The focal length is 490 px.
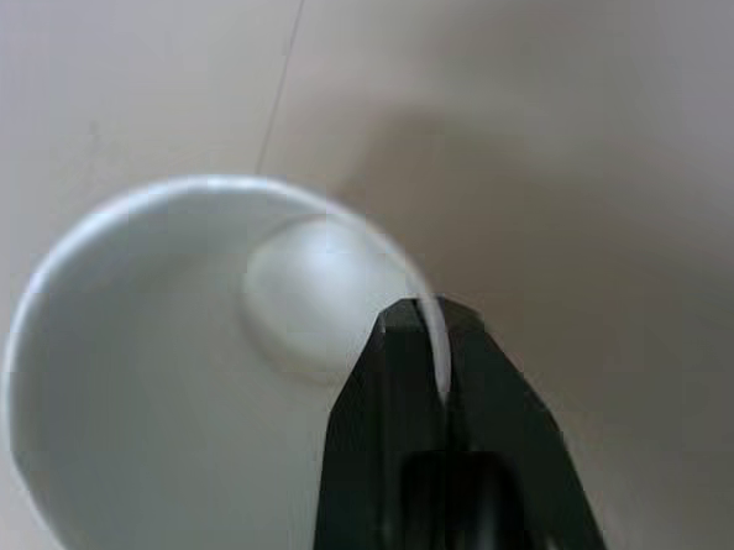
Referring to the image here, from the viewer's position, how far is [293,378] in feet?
0.441

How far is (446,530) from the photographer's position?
0.204 feet

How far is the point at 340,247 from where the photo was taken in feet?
0.405

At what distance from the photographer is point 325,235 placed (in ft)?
0.403

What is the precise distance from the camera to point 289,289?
5.09 inches

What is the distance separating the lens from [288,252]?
127 millimetres

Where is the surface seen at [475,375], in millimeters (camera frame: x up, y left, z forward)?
(-13, -14, 64)

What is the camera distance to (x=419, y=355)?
0.068 meters

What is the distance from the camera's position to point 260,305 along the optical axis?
0.431ft

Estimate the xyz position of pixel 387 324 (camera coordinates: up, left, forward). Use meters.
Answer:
(-0.007, -0.003, 0.074)

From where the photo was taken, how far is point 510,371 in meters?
0.066
